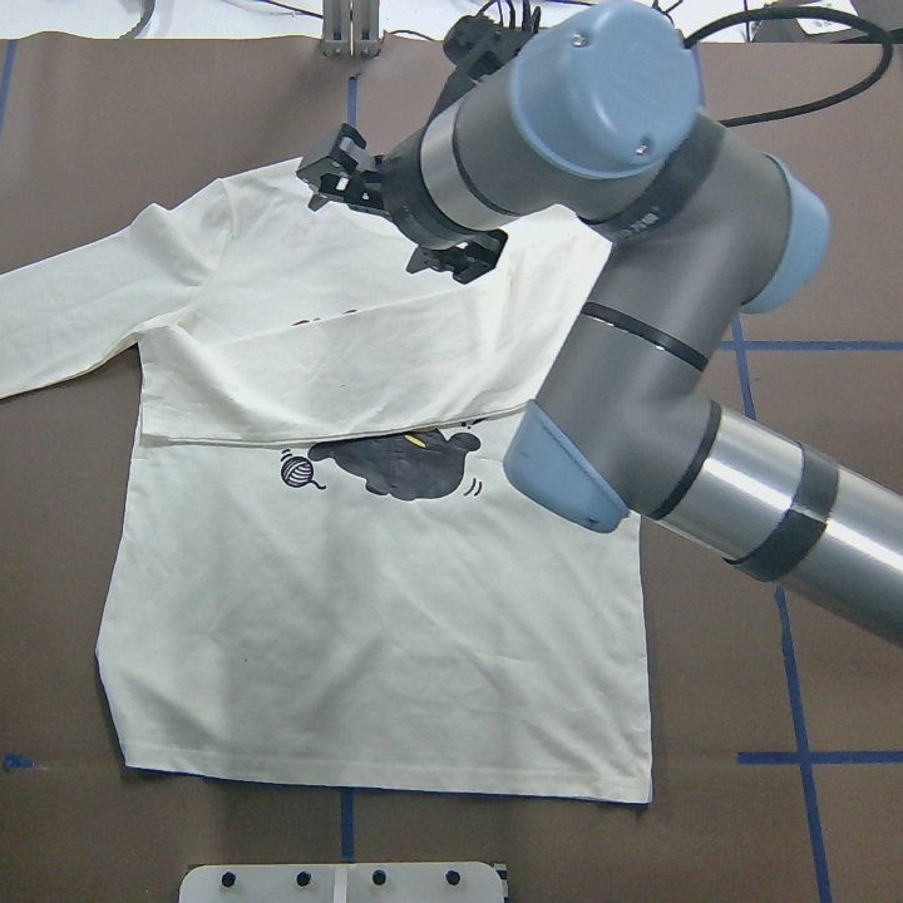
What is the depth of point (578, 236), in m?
0.94
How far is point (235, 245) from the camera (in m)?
0.94
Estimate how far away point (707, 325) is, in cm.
45.9
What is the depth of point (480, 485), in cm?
84.1
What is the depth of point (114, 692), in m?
0.76
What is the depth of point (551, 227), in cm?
94.6
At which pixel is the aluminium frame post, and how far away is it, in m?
(350, 28), 0.990 m
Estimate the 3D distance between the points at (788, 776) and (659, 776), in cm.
11.3
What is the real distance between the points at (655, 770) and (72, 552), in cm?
55.8
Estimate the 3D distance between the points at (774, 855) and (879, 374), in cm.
48.2
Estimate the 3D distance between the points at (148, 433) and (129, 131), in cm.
37.1
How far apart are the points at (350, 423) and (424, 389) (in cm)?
8.5
